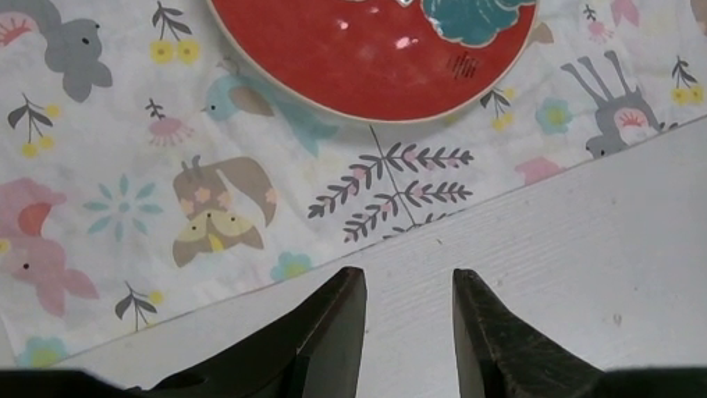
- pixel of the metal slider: Not in frame.
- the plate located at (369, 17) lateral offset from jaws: Left by 0.030 m.
